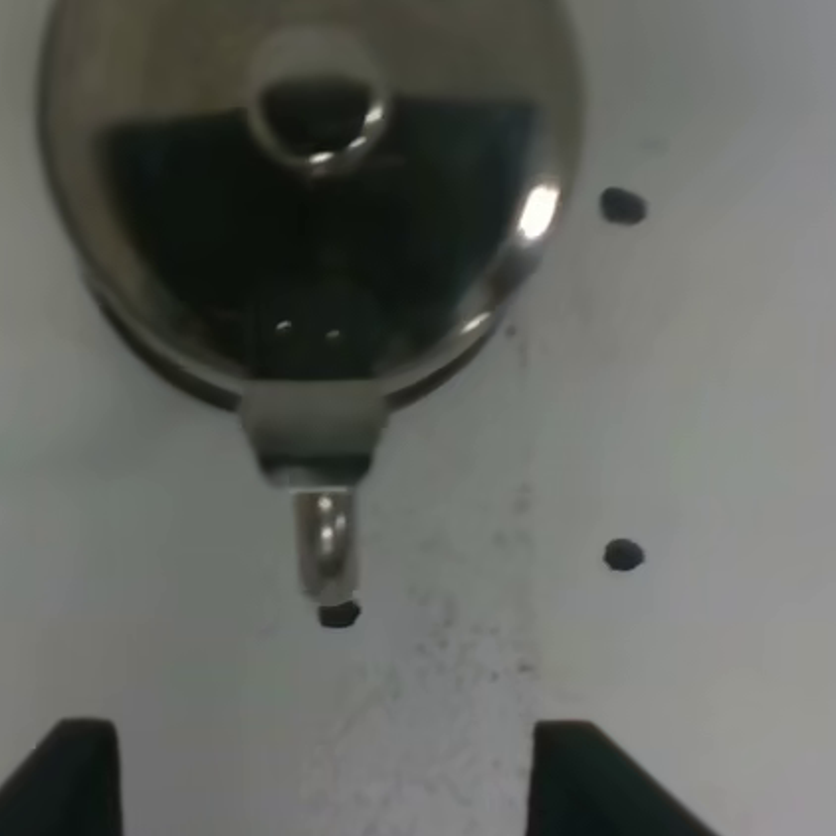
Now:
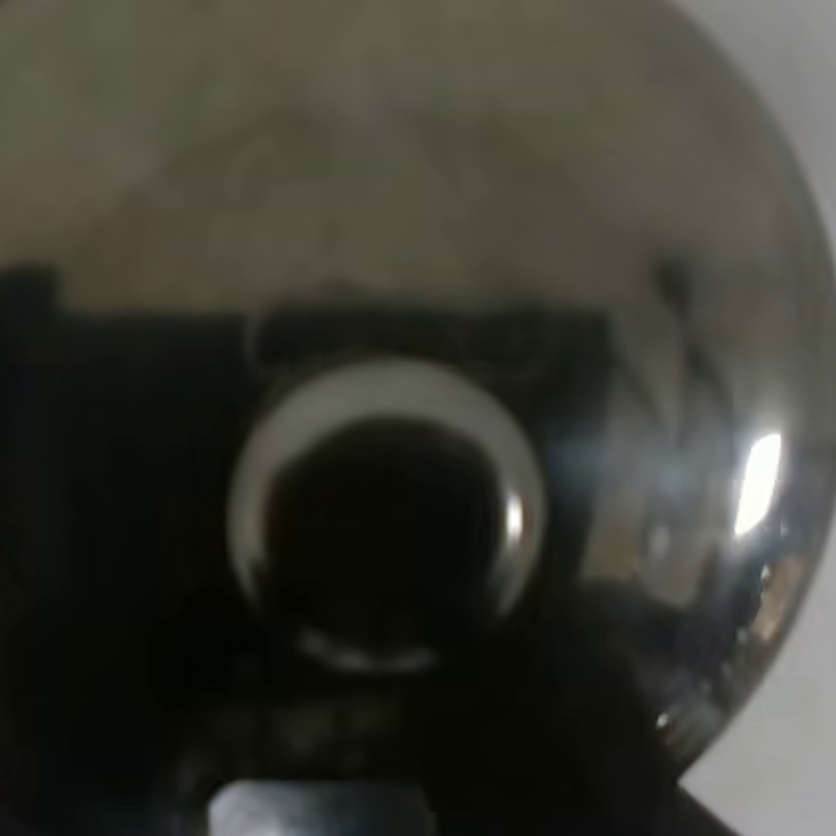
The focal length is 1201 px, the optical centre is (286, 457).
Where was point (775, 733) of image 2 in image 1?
[716, 479]
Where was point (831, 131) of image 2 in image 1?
[726, 27]
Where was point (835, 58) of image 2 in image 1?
out of view
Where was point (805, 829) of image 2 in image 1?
[746, 555]
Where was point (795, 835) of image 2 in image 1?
[739, 560]
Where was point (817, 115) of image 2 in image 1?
[714, 16]
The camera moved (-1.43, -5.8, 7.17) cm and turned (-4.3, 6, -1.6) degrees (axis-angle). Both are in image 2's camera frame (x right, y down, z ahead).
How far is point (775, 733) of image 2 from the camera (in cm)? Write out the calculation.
Same point in image 1: (716, 479)
Lens distortion: small
Corrected for the turn = (716, 479) rotated by (4.3, -6, 1.6) degrees = (580, 399)
Disparity in y = 399 - 733 = -334 px
Pixels from centre = 399 - 457 = -58 px
Depth = (focal length * move down - pixels from centre * move ahead) / disparity = (1201 * (-5.8) - (-58) * 7.17) / (-334) = (-6965.8 - (-415.86)) / (-334) = -6549.94 / (-334) = 19.6 cm
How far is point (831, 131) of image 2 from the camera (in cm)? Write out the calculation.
Same point in image 1: (726, 27)
Lens distortion: small
Corrected for the turn = (726, 27) rotated by (4.3, -6, 1.6) degrees = (612, -51)
Disparity in x = 612 - 831 = -219 px
Pixels from centre = 612 - 286 = 326 px
Depth = (focal length * move right - pixels from centre * move ahead) / disparity = (1201 * (-1.43) - 326 * 7.17) / (-219) = (-1717.43 - 2337.42) / (-219) = -4054.85 / (-219) = 18.5 cm
